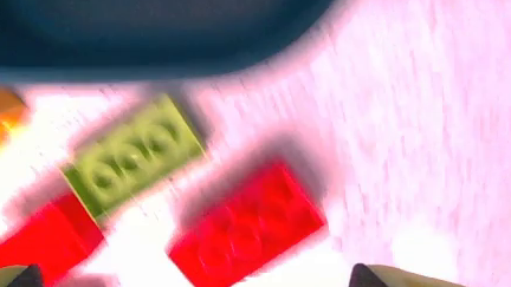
Quick one: is the lime-green brick near 146,148 under 2 cm wide? Yes or no? Answer: No.
check: width of the small red plastic brick near 270,215 < 1 cm? Yes or no? Answer: No.
I'd like the real length of the small red plastic brick near 270,215, please. Answer: Taking its longest dimension, the small red plastic brick near 270,215 measures about 6.3 cm.
Tell me the distance between the small red plastic brick near 270,215 and the lime-green brick near 146,148. Answer: The Euclidean distance from the small red plastic brick near 270,215 to the lime-green brick near 146,148 measures 6.2 cm.
Depth estimate for the small red plastic brick near 270,215, please. Answer: The camera is separated from the small red plastic brick near 270,215 by 19.2 cm.
